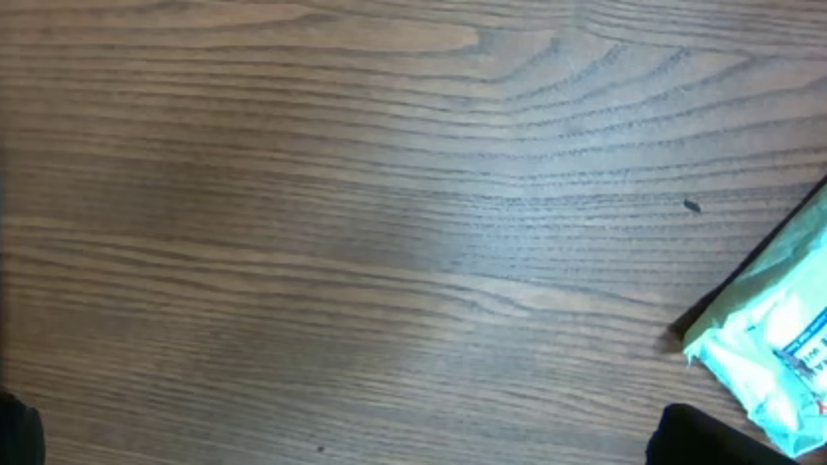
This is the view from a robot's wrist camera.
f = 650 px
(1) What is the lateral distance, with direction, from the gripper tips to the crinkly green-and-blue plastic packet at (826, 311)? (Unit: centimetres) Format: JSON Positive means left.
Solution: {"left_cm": -21.6}
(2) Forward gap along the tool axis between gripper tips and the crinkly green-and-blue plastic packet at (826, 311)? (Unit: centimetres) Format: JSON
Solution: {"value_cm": 16.1}
